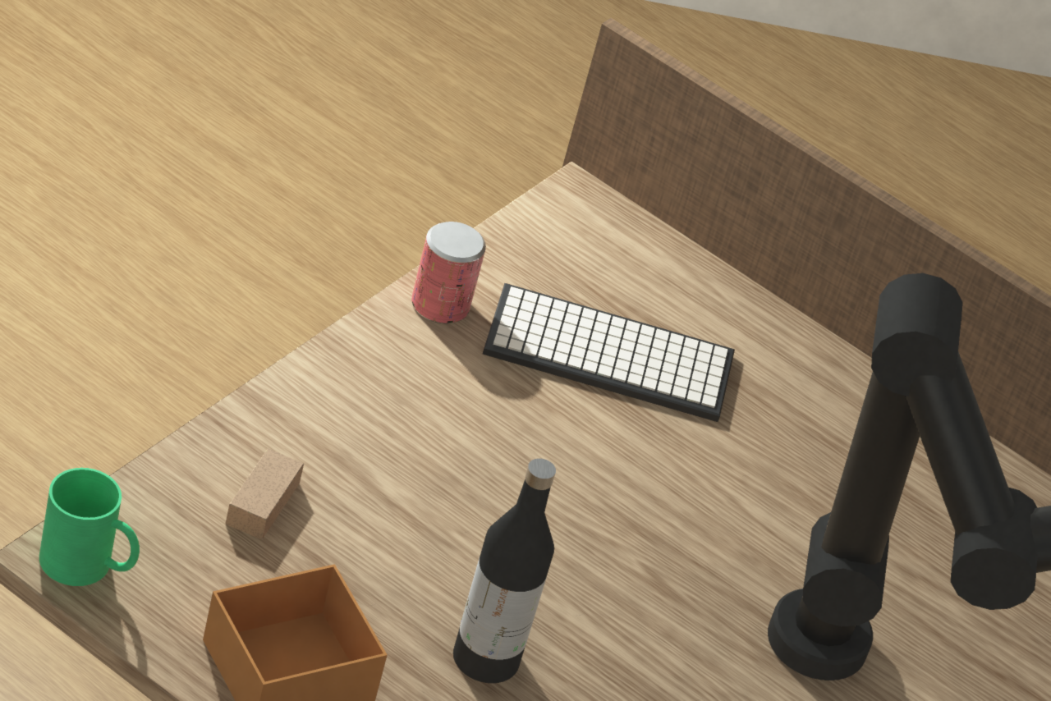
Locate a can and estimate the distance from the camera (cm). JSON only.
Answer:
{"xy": [448, 272], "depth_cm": 397.0}

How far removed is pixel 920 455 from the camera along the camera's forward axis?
4.034 meters

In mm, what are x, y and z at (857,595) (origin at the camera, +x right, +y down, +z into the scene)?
(370, 273, 3630)

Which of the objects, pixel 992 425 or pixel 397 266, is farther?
pixel 397 266

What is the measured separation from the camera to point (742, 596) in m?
3.790

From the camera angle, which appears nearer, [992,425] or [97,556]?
[97,556]

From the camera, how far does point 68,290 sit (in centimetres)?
512.1

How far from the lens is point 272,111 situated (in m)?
5.553

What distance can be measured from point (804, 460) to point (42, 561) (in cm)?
96.2

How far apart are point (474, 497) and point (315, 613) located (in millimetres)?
286

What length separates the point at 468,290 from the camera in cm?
400.3

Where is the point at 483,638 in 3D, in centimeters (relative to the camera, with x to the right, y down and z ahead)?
(-4.6, 31.5, 356.5)

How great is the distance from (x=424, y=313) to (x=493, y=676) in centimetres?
59.1

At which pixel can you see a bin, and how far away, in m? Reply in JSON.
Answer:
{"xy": [294, 639], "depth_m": 3.593}

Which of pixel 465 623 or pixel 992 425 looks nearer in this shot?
pixel 465 623

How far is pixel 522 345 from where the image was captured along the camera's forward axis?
401.0 centimetres

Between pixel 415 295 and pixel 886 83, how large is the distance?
215.3 centimetres

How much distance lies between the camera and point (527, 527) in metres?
3.471

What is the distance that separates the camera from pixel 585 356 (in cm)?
402.0
